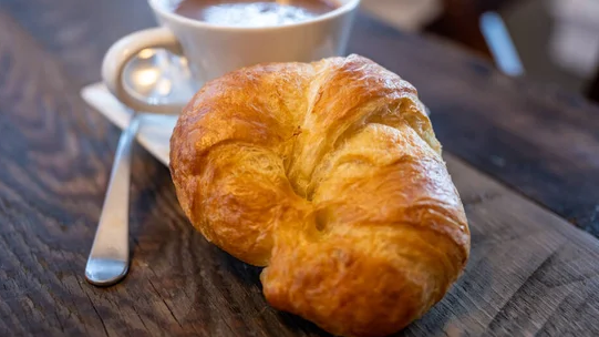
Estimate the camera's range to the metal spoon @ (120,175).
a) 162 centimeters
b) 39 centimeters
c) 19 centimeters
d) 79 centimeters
b) 39 centimeters
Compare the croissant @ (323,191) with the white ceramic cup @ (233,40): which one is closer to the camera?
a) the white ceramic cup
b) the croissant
b) the croissant
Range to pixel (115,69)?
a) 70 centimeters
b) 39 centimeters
b) 39 centimeters
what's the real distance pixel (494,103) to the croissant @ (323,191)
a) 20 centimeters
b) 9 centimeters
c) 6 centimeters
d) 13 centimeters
a) 20 centimeters
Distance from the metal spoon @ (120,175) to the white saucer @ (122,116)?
5 centimeters
